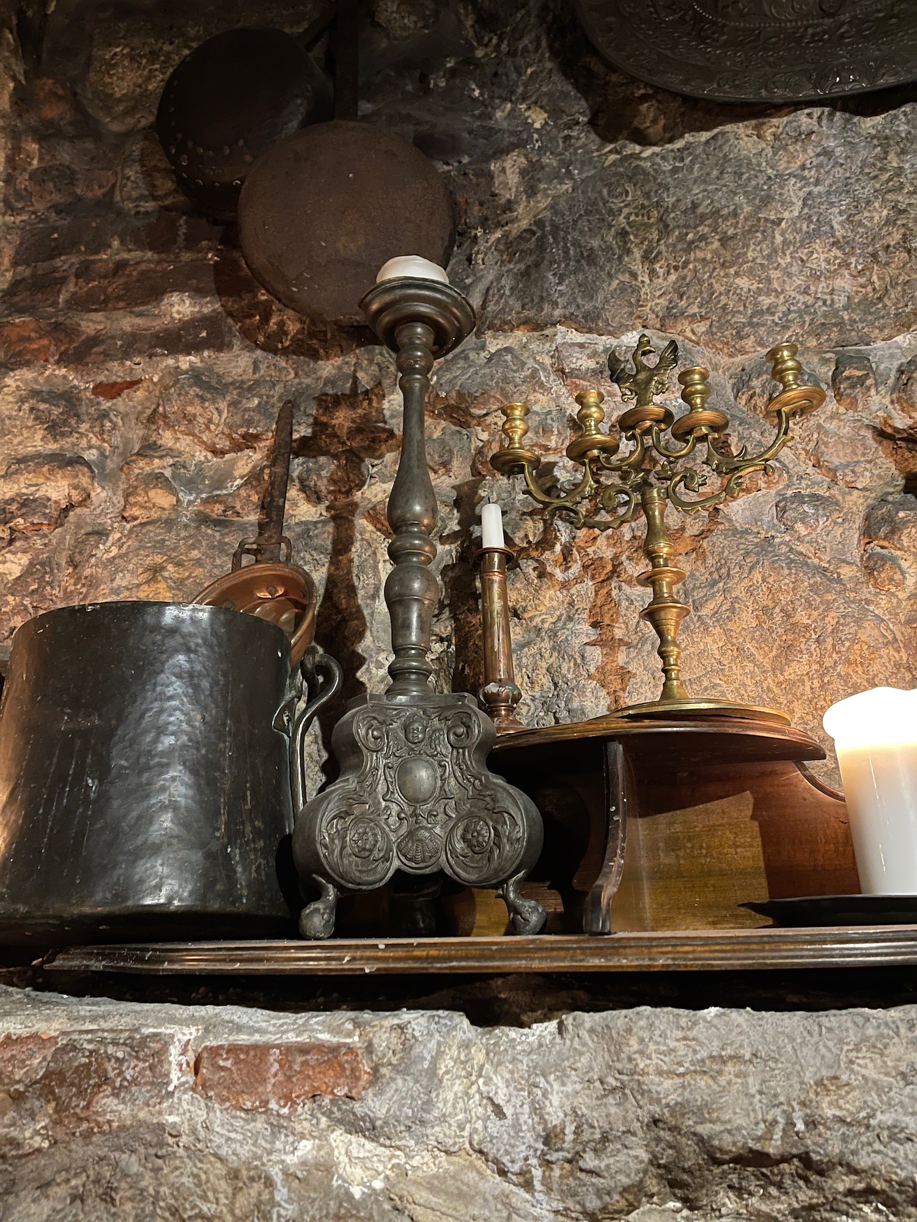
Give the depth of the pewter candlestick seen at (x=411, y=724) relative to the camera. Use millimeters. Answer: 1230 millimeters.
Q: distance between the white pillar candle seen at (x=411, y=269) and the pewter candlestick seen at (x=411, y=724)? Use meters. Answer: 0.443 meters.
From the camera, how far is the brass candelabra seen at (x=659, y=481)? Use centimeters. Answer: 147.5 centimeters.
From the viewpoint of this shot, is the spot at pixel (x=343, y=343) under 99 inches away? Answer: Yes.
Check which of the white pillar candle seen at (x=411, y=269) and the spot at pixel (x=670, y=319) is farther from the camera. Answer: The spot at pixel (x=670, y=319).
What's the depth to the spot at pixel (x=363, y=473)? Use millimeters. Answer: 1673 millimeters.
